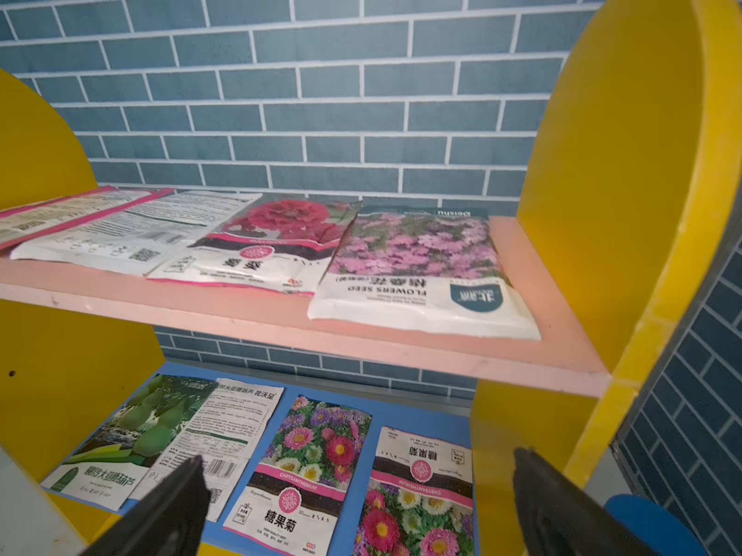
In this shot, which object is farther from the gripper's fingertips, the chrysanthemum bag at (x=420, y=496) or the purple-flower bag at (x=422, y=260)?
the chrysanthemum bag
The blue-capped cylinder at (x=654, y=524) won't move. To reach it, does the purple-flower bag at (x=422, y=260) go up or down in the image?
down
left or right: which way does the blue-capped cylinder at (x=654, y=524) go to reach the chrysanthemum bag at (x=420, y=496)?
left
